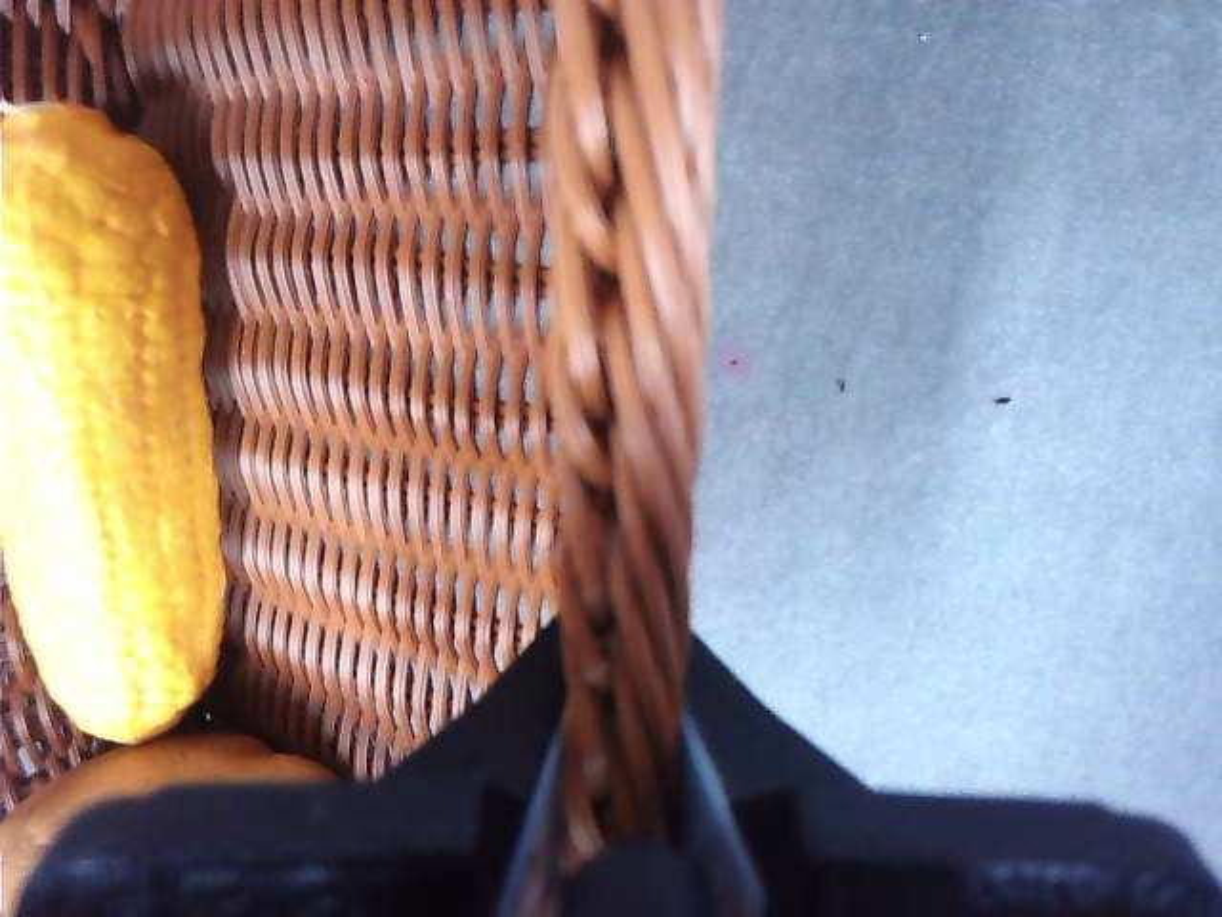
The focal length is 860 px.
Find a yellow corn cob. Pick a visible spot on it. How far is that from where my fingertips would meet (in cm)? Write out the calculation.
Where the fingertips would meet: pixel (625, 622), depth ~ 13.4 cm
Yellow corn cob: pixel (105, 402), depth ~ 18.5 cm
Ahead = object depth - fingertip depth = 18.5 - 13.4 = 5.1 cm
Right of the fingertips ~ -11.1 cm
Down from the fingertips ~ -3.7 cm
Straight-line distance = sqrt(ahead**2 + right**2 + down**2) = sqrt(5.1**2 + (-11.1)**2 + (-3.7)**2) = 12.8 cm
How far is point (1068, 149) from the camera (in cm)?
28.2
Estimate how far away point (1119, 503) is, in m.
0.30
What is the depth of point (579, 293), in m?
0.09
